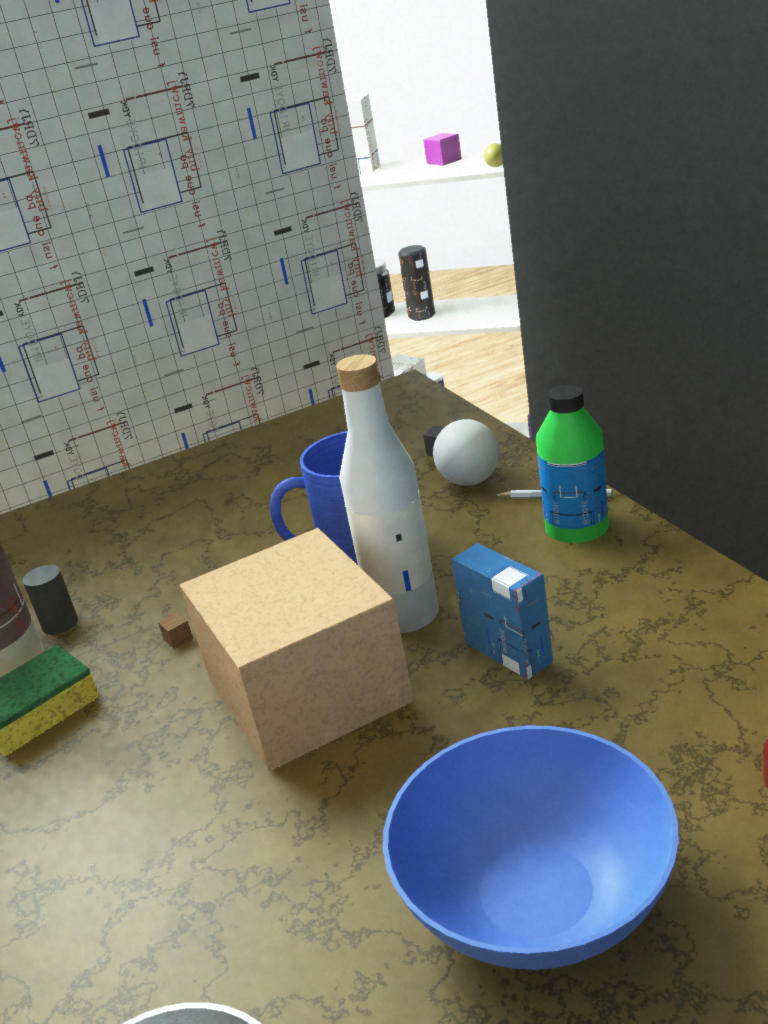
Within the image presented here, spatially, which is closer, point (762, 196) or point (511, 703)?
point (511, 703)

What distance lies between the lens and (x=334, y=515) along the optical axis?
92.4 centimetres

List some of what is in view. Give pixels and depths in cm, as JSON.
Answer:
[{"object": "bowl", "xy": [531, 845], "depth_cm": 65.7}, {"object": "box", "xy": [503, 609], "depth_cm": 78.2}]

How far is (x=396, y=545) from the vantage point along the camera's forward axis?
83.3cm

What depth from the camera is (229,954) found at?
629mm

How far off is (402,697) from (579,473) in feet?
0.86

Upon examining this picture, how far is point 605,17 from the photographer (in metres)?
1.04

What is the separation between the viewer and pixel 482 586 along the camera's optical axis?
791 millimetres

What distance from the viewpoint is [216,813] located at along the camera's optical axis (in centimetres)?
73.2

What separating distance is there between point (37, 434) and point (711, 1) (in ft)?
2.84

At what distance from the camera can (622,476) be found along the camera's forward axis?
1.32 metres

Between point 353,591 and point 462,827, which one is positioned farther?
point 353,591

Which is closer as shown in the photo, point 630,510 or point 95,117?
point 630,510

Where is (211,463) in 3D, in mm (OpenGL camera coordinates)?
(-199, 56, -1217)

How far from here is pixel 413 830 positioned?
2.103 ft

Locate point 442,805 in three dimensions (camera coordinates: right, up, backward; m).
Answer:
(0.037, -0.184, -0.662)

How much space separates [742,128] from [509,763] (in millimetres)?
611

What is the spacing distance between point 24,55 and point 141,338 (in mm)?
332
